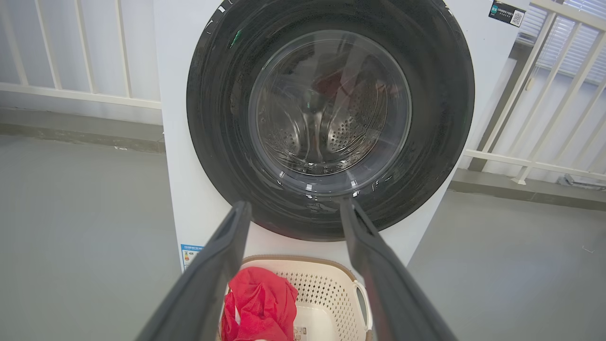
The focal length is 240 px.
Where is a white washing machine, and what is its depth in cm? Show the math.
Location: (325, 93)
Endpoints: (164, 134), (467, 134)
Apparent span = 467 - 164 = 303 px
True span ~ 50.6 cm
Distance from the camera = focal length * true span / apparent span = 240 * 50.6 / 303 = 40.1 cm
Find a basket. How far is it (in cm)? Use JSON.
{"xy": [329, 309], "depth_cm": 55.2}
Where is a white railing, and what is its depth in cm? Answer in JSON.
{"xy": [78, 95], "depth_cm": 106.3}
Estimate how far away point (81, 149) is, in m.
1.040
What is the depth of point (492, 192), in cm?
134.1
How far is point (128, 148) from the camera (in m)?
1.100
